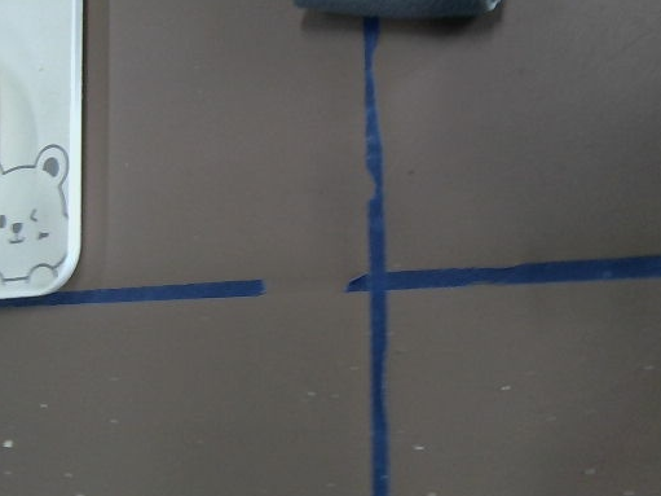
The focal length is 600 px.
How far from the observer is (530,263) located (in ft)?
0.963

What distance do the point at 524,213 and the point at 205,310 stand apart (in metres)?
0.200

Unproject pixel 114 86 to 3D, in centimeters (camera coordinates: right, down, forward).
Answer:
(-15.5, -11.6, 42.6)

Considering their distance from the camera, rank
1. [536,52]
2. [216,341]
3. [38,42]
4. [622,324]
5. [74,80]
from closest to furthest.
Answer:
[622,324] < [536,52] < [216,341] < [74,80] < [38,42]

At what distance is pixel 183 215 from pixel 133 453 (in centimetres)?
15.7

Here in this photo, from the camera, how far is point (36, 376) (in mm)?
435

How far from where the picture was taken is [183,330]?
1.251 feet

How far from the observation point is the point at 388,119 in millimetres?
332

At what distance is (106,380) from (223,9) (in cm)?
25.9

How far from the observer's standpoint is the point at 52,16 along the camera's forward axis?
18.13 inches

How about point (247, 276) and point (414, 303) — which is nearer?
point (414, 303)

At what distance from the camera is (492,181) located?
30.4 cm

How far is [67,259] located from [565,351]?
0.328 m

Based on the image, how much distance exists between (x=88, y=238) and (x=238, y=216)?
0.127 metres

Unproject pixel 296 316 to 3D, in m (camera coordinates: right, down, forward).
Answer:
(-0.019, 0.040, 0.347)

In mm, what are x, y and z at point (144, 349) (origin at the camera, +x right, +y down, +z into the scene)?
(-122, 66, 394)

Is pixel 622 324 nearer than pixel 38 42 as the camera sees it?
Yes

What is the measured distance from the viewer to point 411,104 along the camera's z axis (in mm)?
327

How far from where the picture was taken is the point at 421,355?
1.028ft

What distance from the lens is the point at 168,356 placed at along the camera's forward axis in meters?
0.385

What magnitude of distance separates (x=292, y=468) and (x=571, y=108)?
9.53 inches

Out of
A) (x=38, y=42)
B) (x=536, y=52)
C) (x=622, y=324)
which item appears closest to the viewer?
(x=622, y=324)

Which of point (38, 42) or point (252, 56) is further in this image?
point (38, 42)
